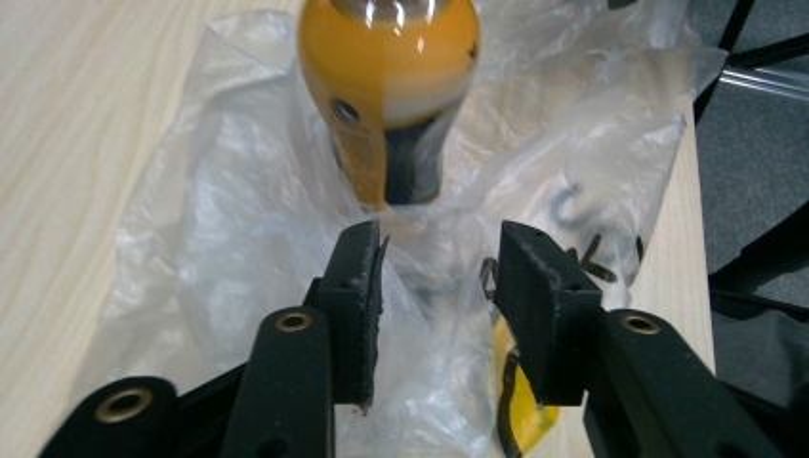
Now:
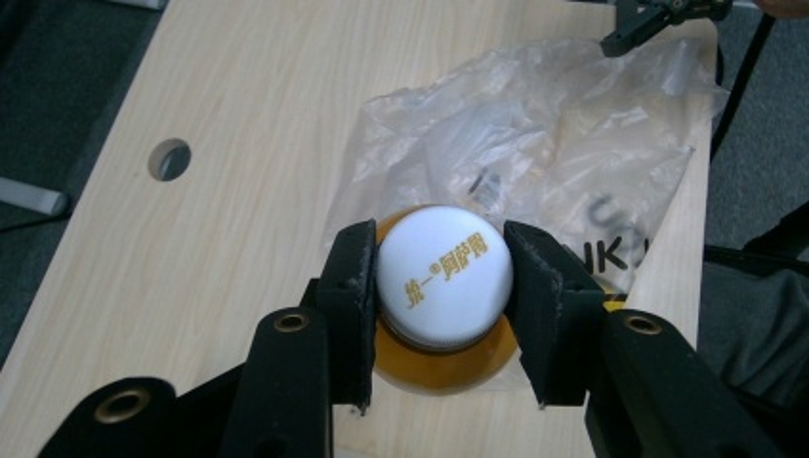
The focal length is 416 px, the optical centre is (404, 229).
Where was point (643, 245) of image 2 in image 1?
[637, 251]
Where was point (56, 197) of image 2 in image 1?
out of view
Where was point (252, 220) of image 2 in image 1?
[2, 206]
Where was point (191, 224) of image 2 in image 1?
out of view
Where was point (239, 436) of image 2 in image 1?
on the gripper
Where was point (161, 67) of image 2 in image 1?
out of view
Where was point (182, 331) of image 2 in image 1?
out of view
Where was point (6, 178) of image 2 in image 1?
out of view
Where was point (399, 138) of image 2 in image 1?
[258, 70]
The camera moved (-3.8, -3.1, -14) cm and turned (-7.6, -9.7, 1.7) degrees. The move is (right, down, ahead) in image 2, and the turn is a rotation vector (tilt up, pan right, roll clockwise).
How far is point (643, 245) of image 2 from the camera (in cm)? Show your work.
Match in image 1: (637, 251)
Lens distortion: small
Corrected for the turn = (637, 251) rotated by (7.6, 9.7, -1.7) degrees = (741, 186)
Parallax in x = 741 - 643 = 98 px
Pixels from centre = 741 - 404 = 337 px
Depth = (focal length · move right - pixels from centre · move ahead) / parallax = (416 · (-3.8) - 337 · (-14)) / 98 = (-1580.8 - (-4718)) / 98 = 3137.2 / 98 = 32.0 cm
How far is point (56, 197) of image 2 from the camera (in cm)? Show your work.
Match in image 1: out of view, so can't triangulate
Depth ≈ 122.6 cm
